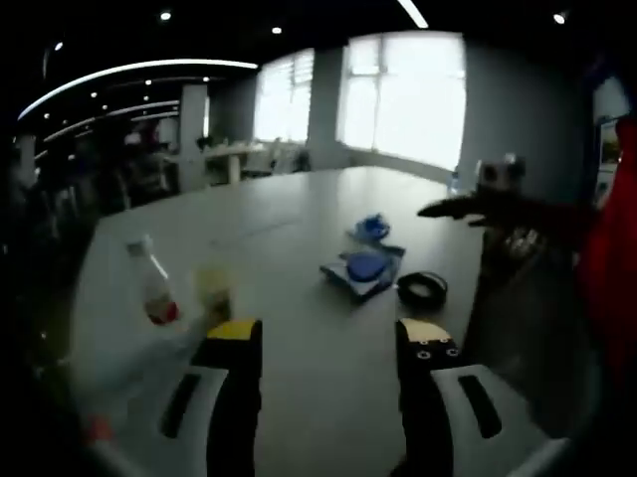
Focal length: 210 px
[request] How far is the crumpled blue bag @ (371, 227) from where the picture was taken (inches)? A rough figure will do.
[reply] 25
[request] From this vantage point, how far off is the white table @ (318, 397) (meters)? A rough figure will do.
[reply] 0.20
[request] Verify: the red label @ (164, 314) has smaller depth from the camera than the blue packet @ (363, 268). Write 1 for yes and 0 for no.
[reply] 1
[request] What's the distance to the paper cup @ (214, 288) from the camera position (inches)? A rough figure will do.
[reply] 10
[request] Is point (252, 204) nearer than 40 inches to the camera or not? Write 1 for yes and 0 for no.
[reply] 1
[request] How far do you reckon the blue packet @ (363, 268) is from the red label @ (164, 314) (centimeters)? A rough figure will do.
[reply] 38
